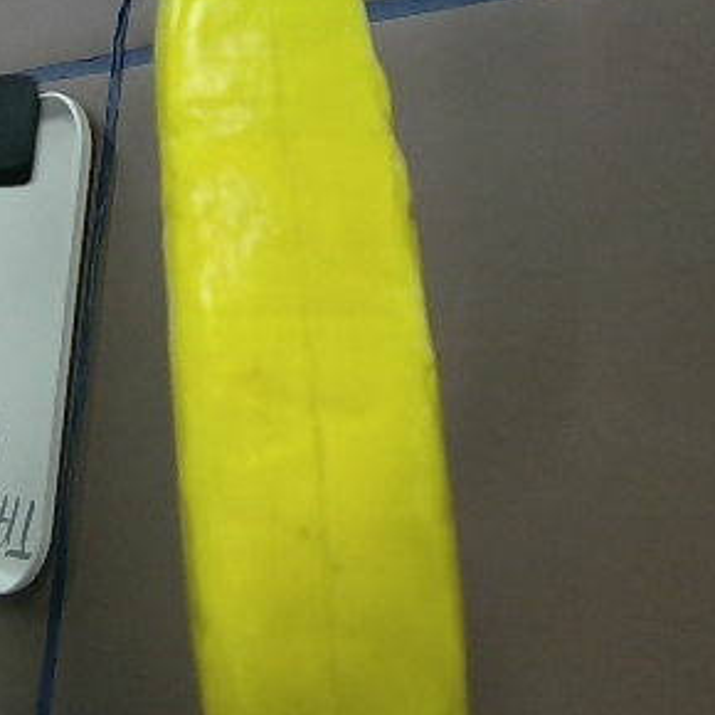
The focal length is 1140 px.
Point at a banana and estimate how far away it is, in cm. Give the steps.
Location: (311, 449)
Edge pixels: (170, 348), (428, 327)
Span in the image = sqrt((428 - 170)^2 + (348 - 327)^2) = 259 px
Actual span: about 2.9 cm
Depth = focal length * actual span / span in the image = 1140 * 2.9 / 259 = 12.8 cm
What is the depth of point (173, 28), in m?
0.136
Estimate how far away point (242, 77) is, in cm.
13.0
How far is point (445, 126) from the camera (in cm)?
45.7
